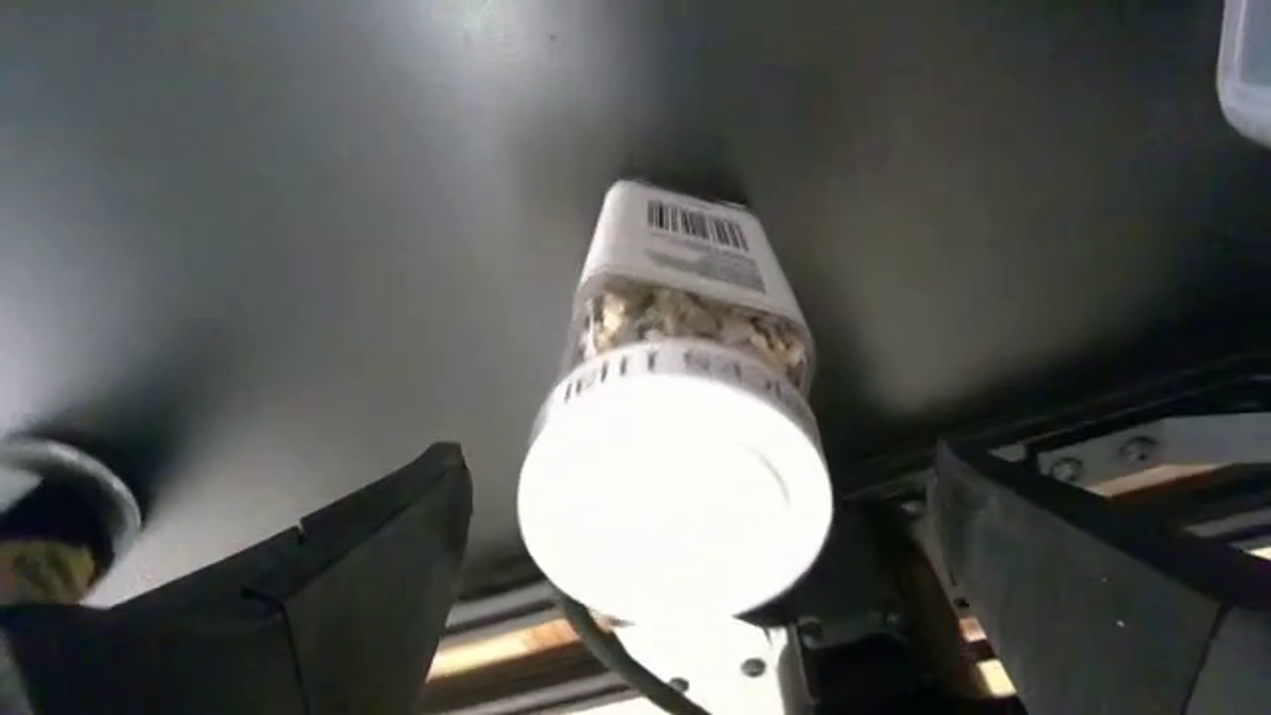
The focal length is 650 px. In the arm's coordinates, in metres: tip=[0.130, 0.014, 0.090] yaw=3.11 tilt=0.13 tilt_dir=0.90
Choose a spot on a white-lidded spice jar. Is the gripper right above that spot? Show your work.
White-lidded spice jar: at (676, 457)
Going straight down, the gripper lands at: (700, 475)
Offset right in the image: about -0.005 m
Offset up in the image: about 0.017 m
Image right, in the arm's axes = (cos(yaw), sin(yaw)) = (cos(3.11), sin(3.11)) = (-1.000, 0.032)
Image up, in the arm's axes = (-sin(yaw), cos(yaw)) = (-0.032, -1.000)
Move = offset right * image right + offset up * image up = -0.005 * (-1.000, 0.032) + 0.017 * (-0.032, -1.000) = (0.004, -0.017) m
Target = tip + move = (0.130, 0.014) + (0.004, -0.017) = (0.134, -0.003) m
Length of the move = sqrt(0.004^2 + (-0.017)^2) = 0.017 m
Lined up (within 0.02 m)? 0.017 < 0.02, so yes
